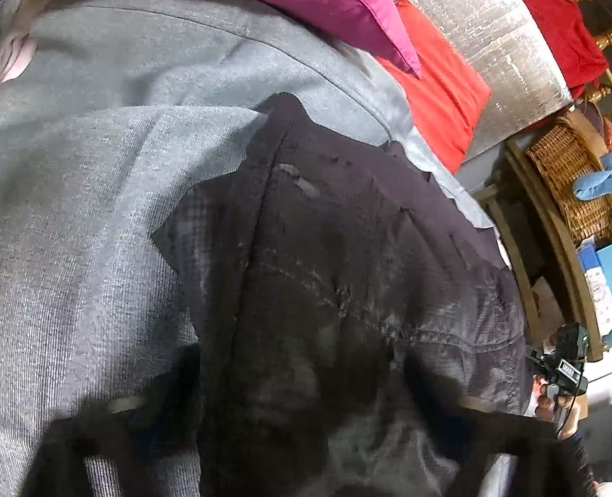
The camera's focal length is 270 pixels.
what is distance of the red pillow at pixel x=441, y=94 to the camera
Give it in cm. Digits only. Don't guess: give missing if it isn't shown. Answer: 53.2
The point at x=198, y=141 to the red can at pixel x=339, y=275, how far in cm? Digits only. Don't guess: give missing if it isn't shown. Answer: missing
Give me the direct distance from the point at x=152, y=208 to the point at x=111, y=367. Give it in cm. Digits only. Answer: 7.7
